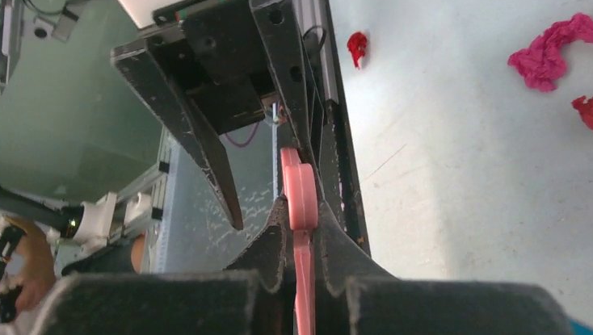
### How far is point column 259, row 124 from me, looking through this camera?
642 mm

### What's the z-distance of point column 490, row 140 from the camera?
341 mm

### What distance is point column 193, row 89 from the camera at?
223 mm

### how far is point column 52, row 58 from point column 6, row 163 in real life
582 mm

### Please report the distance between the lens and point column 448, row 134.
376 mm

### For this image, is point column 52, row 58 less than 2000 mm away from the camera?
Yep

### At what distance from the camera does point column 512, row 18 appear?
364 mm

